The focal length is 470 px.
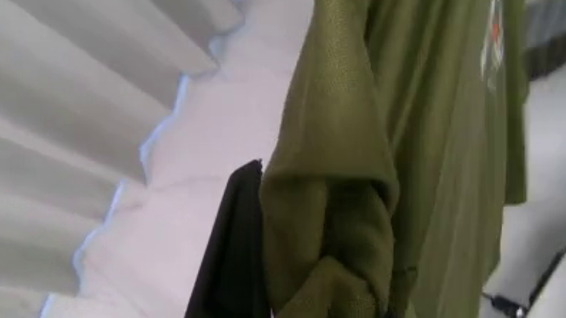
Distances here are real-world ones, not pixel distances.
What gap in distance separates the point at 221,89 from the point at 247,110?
128 millimetres

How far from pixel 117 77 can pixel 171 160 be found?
0.984 ft

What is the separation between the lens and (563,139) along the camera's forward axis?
1.03m

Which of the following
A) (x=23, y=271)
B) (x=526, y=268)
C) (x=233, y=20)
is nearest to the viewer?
(x=526, y=268)

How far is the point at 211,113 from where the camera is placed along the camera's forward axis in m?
1.40

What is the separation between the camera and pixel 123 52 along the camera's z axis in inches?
48.49

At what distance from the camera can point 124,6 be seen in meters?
1.15

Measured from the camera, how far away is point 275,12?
1.43 m

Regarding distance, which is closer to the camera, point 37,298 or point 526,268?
point 526,268

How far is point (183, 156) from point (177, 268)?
0.34 metres

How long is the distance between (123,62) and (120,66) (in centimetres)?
1.4

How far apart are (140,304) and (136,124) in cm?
53.6

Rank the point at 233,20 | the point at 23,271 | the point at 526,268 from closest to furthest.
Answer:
the point at 526,268 < the point at 23,271 < the point at 233,20

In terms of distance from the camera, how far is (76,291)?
1348 millimetres

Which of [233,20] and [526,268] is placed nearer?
[526,268]

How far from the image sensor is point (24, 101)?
1.06 m

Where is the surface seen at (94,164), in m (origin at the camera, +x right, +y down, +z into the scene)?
(-0.535, 0.016, 1.265)

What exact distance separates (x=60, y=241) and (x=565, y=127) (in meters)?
1.33

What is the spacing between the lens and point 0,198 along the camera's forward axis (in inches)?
43.85

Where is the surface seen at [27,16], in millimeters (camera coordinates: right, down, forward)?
(-564, -316, 983)

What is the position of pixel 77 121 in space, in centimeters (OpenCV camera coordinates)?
(-55.6, -10.0, 120.6)

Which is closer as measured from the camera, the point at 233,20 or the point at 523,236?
the point at 523,236

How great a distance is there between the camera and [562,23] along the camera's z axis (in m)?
0.90
